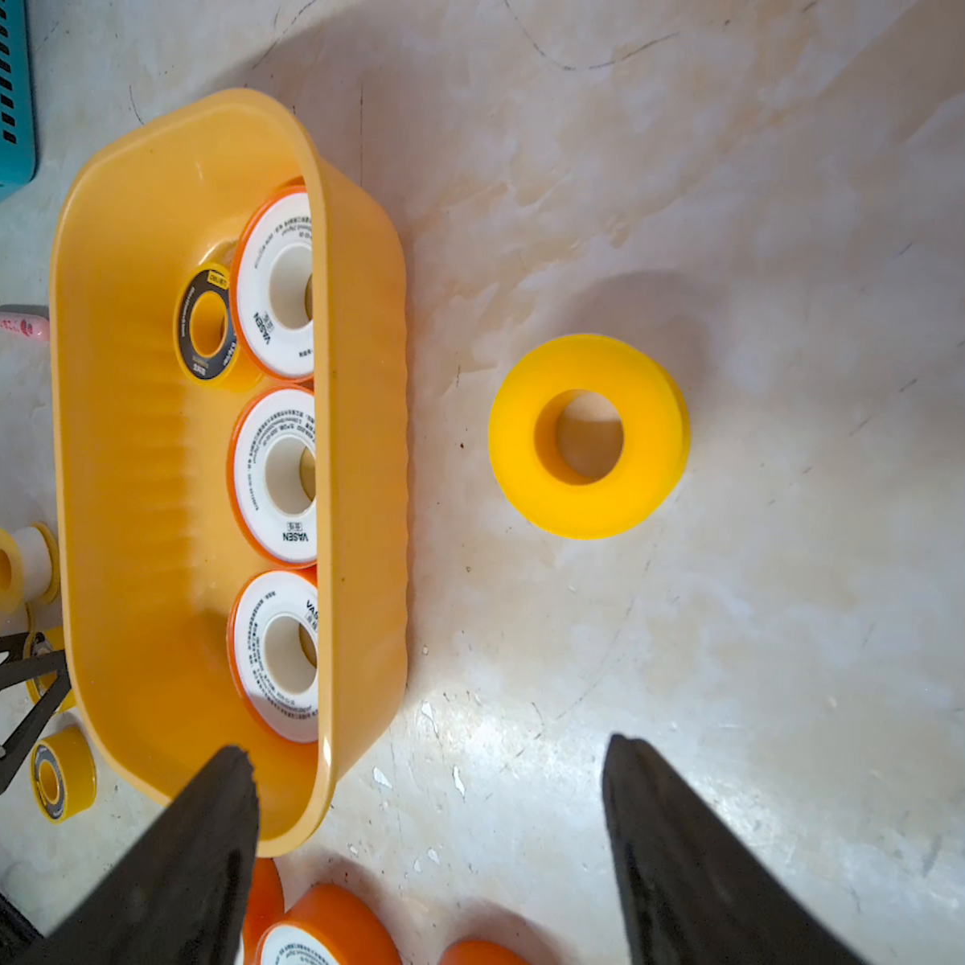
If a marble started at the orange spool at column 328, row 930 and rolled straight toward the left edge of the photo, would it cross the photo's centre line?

No

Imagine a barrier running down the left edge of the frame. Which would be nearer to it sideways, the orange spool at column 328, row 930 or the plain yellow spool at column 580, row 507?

The orange spool

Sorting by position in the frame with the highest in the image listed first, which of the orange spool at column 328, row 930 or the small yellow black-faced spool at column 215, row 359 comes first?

The small yellow black-faced spool

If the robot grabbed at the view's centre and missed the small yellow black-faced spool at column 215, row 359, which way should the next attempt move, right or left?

Left

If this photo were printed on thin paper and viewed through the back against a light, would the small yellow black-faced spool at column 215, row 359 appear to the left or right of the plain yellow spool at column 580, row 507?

Right

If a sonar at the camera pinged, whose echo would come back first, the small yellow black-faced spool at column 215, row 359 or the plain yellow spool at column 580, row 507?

The plain yellow spool

